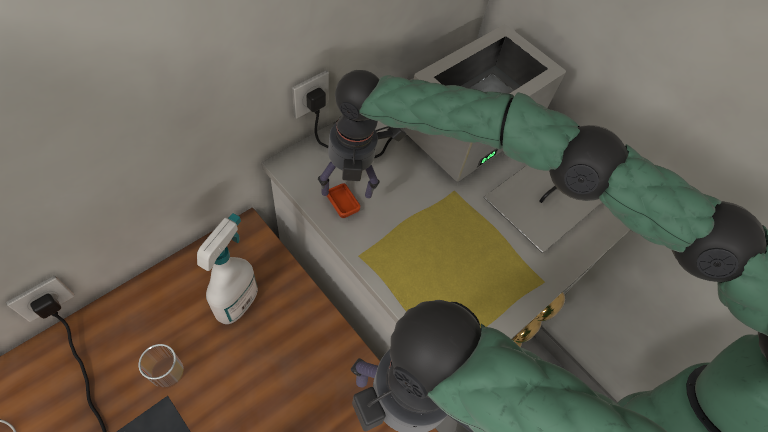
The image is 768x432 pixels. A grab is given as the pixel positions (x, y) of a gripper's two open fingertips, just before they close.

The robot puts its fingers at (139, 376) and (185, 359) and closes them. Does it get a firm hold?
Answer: Yes

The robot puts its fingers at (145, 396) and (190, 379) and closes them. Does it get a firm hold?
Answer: No

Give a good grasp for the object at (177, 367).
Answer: [[146, 387], [184, 353]]

